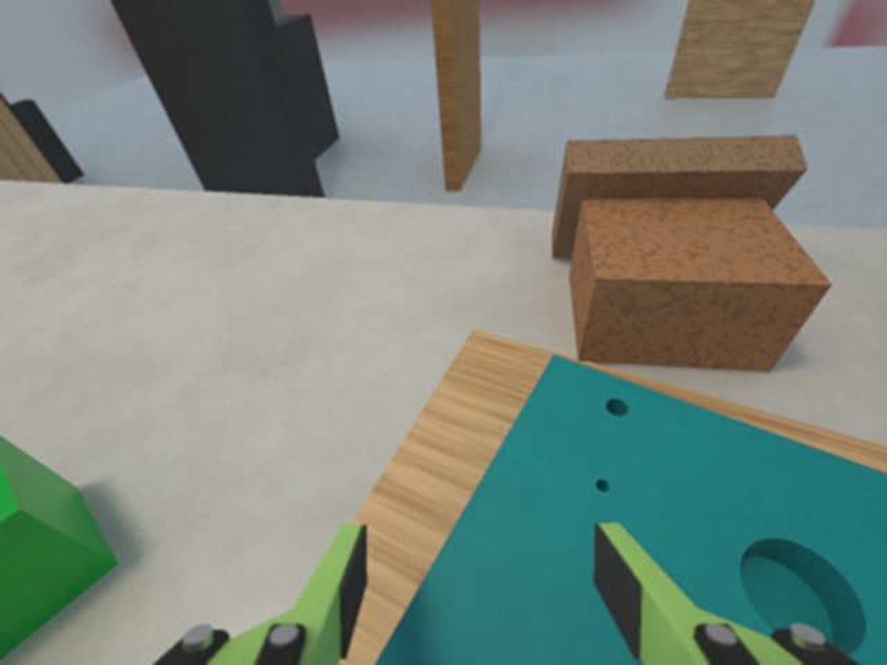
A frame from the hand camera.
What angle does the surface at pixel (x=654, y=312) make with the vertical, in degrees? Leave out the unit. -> 0
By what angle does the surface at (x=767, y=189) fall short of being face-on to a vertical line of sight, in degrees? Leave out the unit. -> 70
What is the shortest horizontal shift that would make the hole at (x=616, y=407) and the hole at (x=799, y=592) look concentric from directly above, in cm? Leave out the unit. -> 7.5
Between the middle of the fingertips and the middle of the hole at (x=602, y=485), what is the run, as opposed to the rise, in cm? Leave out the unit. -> 5.3
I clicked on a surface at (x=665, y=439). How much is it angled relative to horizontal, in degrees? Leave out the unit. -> 0
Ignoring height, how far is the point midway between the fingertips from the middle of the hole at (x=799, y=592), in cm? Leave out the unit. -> 9.2
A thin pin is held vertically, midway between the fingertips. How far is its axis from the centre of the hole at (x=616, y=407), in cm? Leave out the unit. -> 8.5
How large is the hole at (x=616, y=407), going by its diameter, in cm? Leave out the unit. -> 0.9
